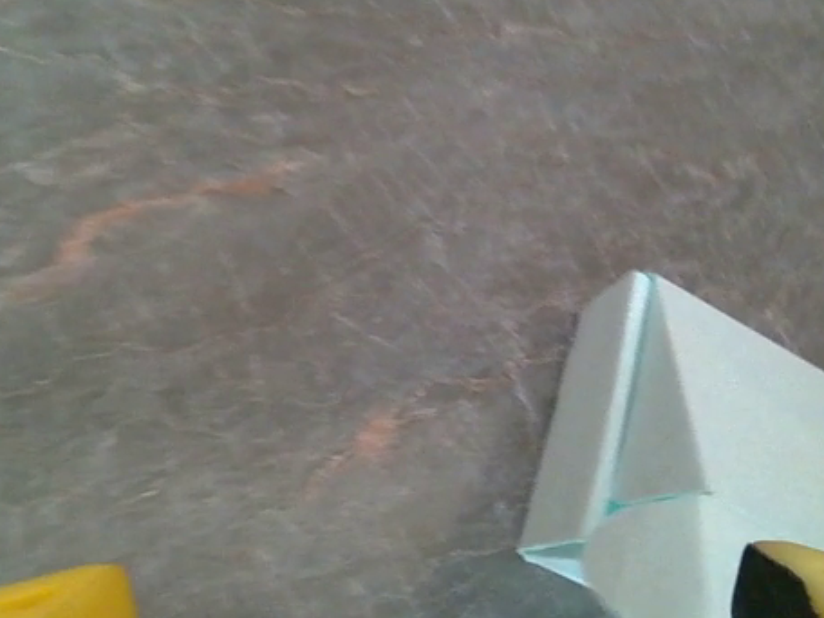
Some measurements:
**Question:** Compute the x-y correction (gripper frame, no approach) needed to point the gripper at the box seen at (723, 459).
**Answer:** To line the gripper up with the box seen at (723, 459) in its own frame, it should move 3.3 inches to the right and 2.1 inches down.

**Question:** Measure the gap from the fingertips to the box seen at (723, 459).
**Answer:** From the end effector fingertips to the box seen at (723, 459) it is 5.5 inches.

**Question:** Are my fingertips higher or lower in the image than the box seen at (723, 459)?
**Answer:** The fingertips are lower in the image.

